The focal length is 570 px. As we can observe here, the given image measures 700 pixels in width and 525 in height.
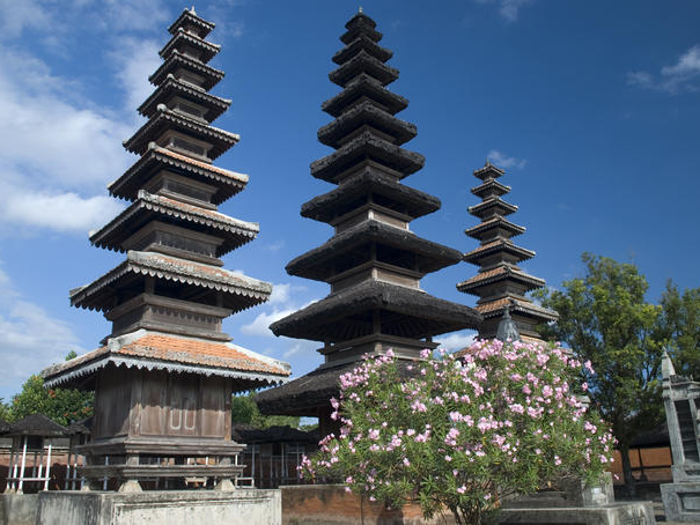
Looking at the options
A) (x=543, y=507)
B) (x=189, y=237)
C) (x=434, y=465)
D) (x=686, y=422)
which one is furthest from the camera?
(x=686, y=422)

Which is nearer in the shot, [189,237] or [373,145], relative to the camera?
[189,237]

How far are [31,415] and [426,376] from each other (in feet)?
64.6

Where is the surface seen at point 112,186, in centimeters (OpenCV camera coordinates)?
(-861, -275, 2055)

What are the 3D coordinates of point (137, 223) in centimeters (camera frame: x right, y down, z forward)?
(-689, -126, 1833)

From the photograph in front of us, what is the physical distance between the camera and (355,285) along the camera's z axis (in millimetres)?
23281

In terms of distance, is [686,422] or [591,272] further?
[591,272]

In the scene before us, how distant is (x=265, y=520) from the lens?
15.0 metres

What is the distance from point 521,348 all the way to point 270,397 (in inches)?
483

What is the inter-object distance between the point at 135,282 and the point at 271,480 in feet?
34.1

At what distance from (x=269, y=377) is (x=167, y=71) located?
13.3 metres

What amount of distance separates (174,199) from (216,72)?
6314mm

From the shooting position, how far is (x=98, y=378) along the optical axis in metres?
16.4

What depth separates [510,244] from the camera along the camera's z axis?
37063 millimetres

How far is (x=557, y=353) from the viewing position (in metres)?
11.3

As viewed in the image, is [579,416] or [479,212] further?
[479,212]

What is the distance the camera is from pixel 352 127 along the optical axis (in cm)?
2816

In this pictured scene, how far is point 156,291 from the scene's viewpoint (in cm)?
1759

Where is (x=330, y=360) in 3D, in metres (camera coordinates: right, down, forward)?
(-0.80, 3.96, 22.92)

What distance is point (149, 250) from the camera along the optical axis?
1739 cm

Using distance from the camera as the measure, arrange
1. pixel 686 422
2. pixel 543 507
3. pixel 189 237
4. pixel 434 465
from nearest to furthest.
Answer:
pixel 434 465 → pixel 543 507 → pixel 189 237 → pixel 686 422

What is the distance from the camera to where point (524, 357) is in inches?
437

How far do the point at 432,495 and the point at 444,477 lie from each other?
3.99 feet
